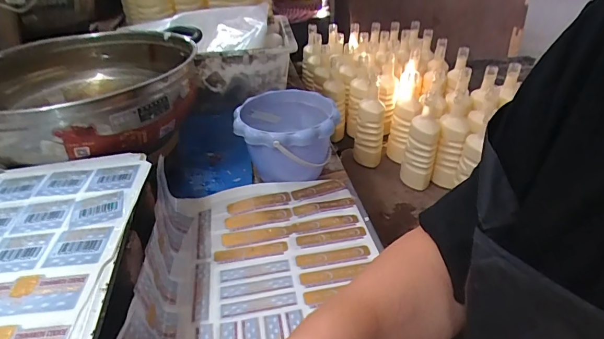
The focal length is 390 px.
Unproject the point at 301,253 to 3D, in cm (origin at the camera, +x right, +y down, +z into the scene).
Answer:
(-0.1, 10.7, 49.7)

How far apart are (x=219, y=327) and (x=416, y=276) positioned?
22.3cm

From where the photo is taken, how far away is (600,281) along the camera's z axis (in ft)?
0.638

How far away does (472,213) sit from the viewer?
376 mm

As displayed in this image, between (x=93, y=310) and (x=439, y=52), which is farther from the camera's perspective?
(x=439, y=52)

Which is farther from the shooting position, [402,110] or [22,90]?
[402,110]

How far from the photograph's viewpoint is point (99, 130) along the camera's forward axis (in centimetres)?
43.4

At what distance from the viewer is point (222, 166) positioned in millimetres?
659

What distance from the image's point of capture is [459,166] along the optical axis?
1002 millimetres

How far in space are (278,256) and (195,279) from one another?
4.08 inches

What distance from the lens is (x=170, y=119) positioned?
0.501 metres

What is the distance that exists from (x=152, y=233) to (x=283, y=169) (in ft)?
0.758

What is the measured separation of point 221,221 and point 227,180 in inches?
4.16

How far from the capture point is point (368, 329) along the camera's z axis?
0.253 m

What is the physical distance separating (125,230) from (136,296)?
0.202ft

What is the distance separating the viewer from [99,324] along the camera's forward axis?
28.2 cm

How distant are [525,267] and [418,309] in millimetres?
106

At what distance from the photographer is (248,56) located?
0.749 meters

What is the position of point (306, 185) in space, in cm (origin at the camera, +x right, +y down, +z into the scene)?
(0.7, 2.5, 59.6)

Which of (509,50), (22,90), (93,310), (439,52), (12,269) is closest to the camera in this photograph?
(93,310)

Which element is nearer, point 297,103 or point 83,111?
point 83,111

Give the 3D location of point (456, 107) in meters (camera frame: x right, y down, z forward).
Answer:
(0.380, -0.153, 0.957)

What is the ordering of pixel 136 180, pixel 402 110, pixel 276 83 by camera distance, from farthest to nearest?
pixel 402 110 → pixel 276 83 → pixel 136 180
